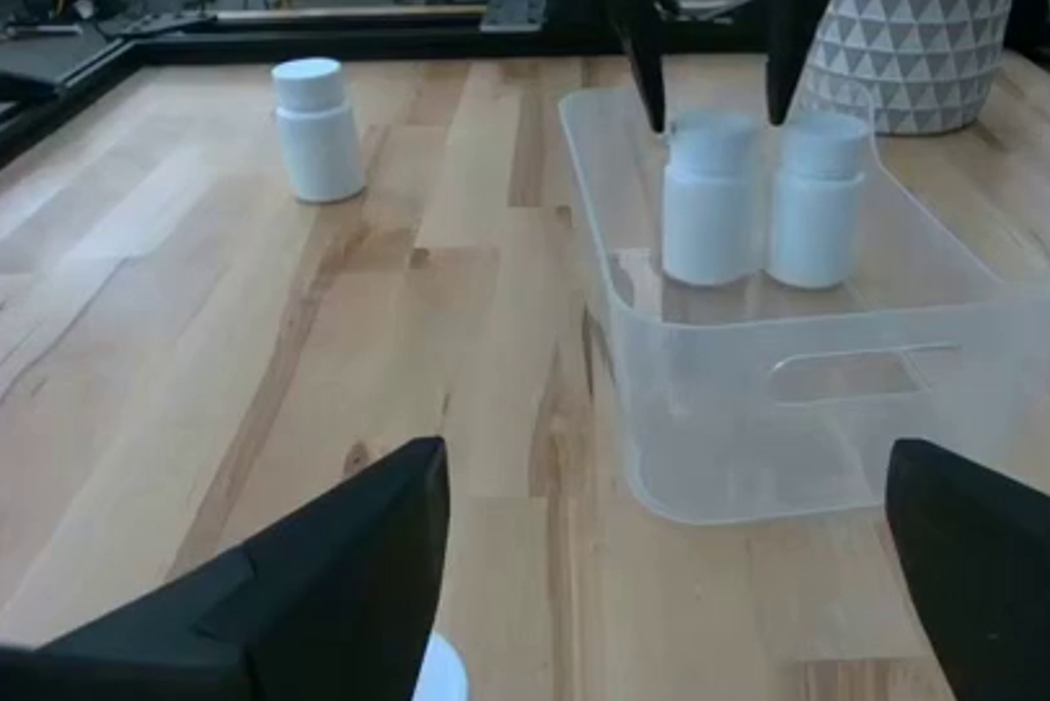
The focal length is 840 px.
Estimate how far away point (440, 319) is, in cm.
39.7
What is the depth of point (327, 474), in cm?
31.0
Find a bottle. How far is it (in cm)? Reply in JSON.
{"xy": [823, 138], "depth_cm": 35.4}
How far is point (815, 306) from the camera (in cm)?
39.7
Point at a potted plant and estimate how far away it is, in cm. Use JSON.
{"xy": [909, 40], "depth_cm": 59.9}
